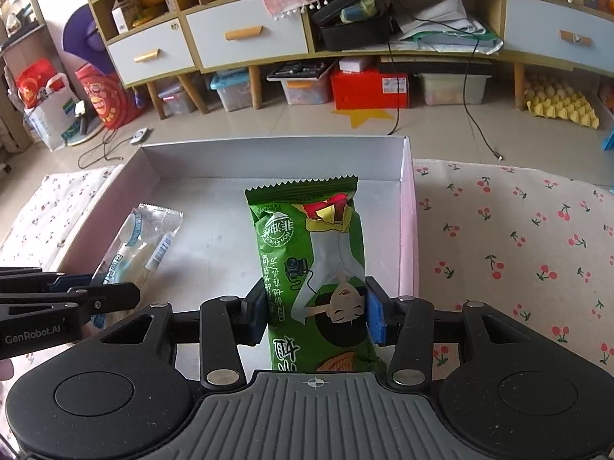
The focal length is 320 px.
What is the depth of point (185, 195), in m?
0.28
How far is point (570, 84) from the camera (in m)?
0.83
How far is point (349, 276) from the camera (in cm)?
11.8
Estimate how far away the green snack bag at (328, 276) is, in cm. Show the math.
Real size ~ 3.8 cm
Opposite edges: (265, 285), (364, 271)
Apparent size = sqrt((364 - 265)**2 + (285 - 271)**2) = 100 px
Depth = focal length * real size / apparent size = 320 * 3.8 / 100 = 12.2 cm
